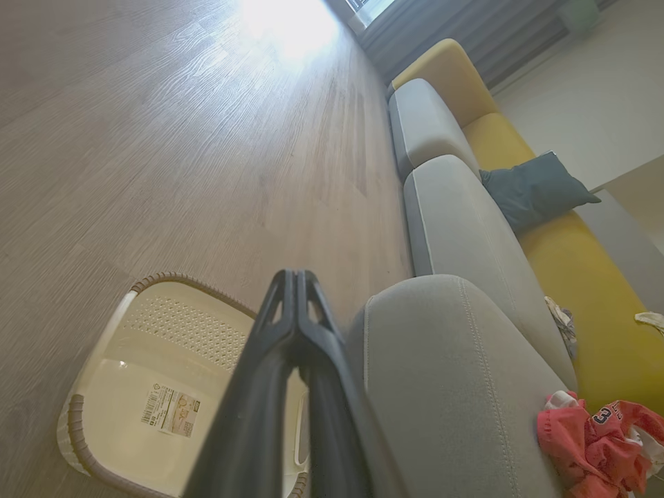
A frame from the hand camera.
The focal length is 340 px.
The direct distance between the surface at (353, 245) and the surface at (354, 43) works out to 248.9 cm.
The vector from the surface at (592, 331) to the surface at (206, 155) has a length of 152.6 cm.
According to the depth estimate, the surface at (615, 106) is 231.1 cm from the camera.
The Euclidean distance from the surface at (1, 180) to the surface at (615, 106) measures 313.3 cm.
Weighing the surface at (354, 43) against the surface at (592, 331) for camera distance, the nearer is the surface at (592, 331).
